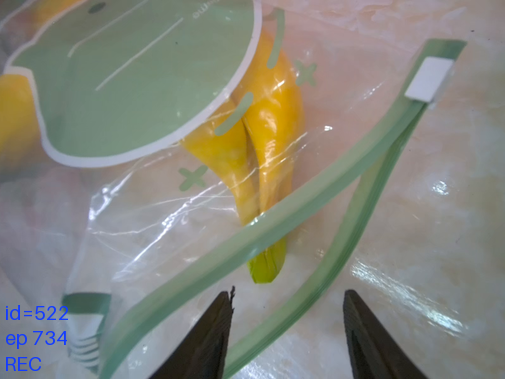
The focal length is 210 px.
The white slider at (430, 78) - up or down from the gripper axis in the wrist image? Pointing the TCP at the white slider at (430, 78) means moving it in the image up.
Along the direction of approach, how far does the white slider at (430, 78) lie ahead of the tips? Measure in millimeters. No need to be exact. To be level with the white slider at (430, 78), the gripper must still advance 25 millimetres.
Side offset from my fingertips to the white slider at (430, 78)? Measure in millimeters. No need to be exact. The side offset from the fingertips to the white slider at (430, 78) works out to 54 millimetres to the right.
